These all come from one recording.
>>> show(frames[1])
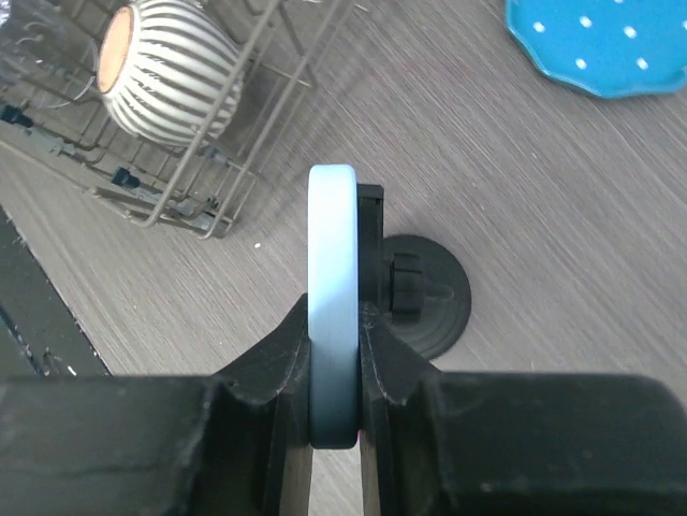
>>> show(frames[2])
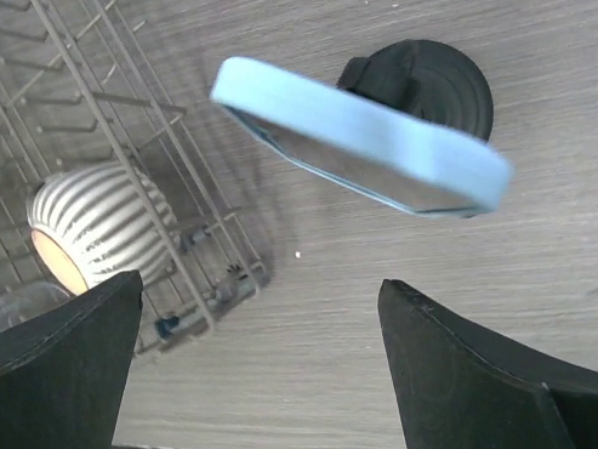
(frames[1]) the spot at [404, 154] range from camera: 38.1 centimetres.
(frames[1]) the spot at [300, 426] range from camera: 7.9 centimetres.
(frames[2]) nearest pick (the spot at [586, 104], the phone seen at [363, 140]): The phone seen at [363, 140].
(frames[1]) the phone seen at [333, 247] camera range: 10.1 centimetres.
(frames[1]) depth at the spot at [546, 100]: 36.8 centimetres.
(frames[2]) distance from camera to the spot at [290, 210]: 40.1 centimetres.
